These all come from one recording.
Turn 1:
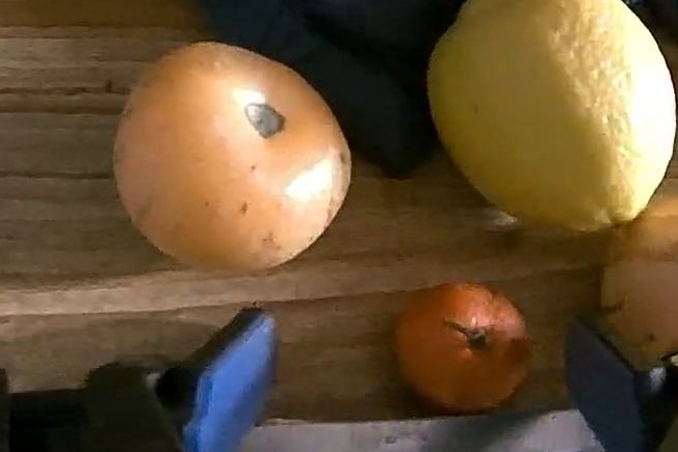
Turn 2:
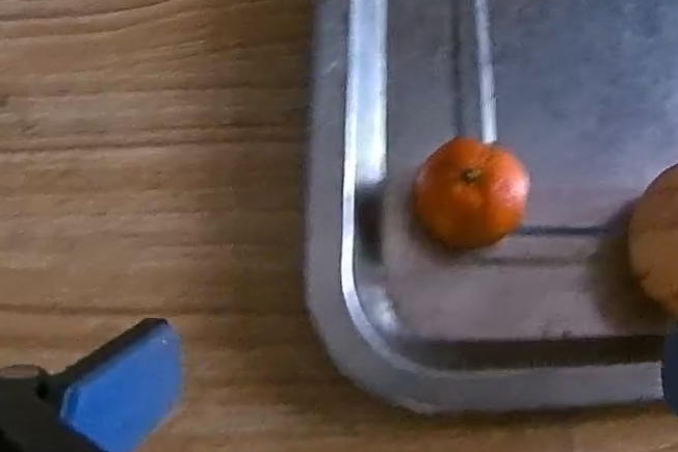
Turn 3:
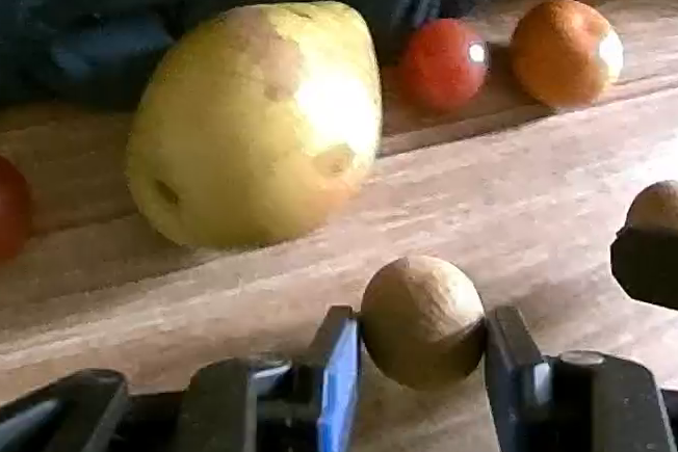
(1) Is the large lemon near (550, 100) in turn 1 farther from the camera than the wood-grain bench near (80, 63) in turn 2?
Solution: No.
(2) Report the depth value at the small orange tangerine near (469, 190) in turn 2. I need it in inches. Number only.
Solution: 7.9
